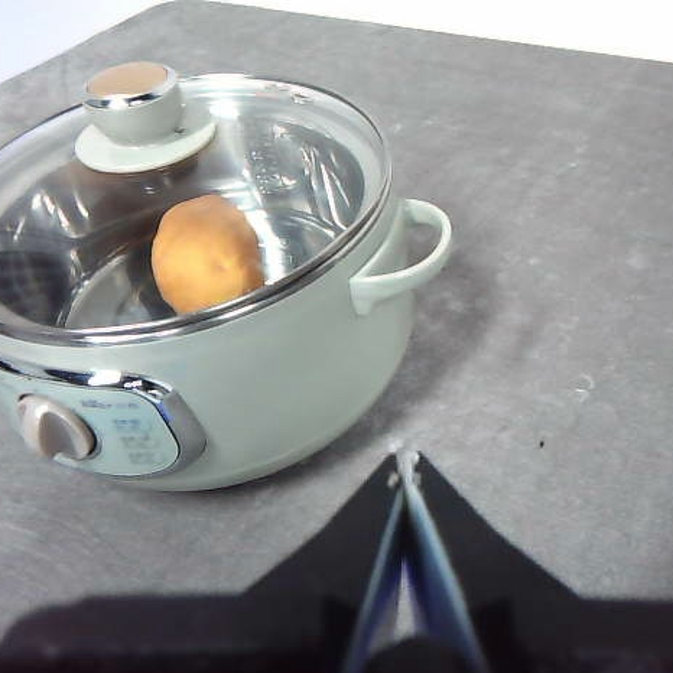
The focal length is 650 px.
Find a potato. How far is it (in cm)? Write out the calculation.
Location: (208, 253)
Edges: (152, 269), (255, 235)
Size in pixels = √((255 - 152)² + (269 - 235)²) = 108 px
Actual size ≈ 6.1 cm
Depth = focal length × actual size / size in pixels = 650 × 6.1 / 108 = 36.7 cm
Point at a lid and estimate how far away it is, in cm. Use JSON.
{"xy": [295, 161], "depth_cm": 42.0}
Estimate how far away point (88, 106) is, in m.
0.308
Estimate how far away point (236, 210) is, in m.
0.394
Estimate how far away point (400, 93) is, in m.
0.705
